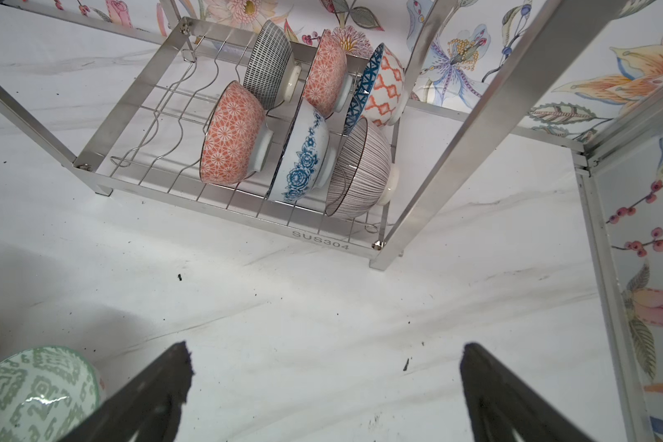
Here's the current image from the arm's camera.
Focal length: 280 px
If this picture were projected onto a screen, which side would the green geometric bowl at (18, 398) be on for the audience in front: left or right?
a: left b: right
a
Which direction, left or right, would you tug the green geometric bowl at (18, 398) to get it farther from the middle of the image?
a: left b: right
a
